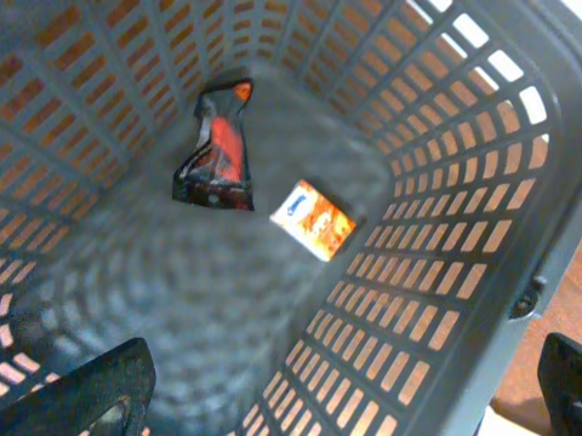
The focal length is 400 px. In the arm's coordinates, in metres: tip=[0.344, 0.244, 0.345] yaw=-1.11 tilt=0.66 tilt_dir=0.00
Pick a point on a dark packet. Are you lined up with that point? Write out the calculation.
Dark packet: at (211, 179)
Where the gripper would land if lowered vertically: (243, 289)
Offset right in the picture ≈ -0.036 m
Offset up in the picture ≈ 0.106 m
Picture right, in the arm's axes = (cos(yaw), sin(yaw)) = (cos(-1.11), sin(-1.11)) = (0.445, -0.896)
Picture up, in the arm's axes = (-sin(yaw), cos(yaw)) = (0.896, 0.445)
Move = offset right × picture right + offset up × picture up = -0.036 × (0.445, -0.896) + 0.106 × (0.896, 0.445) = (0.079, 0.079) m
New position = tip + move = (0.344, 0.244) + (0.079, 0.079) = (0.423, 0.323) m
Length of the move = √(0.079² + 0.079²) = 0.112 m
Lined up (within 0.02 m)? 0.112 ≥ 0.02, so no
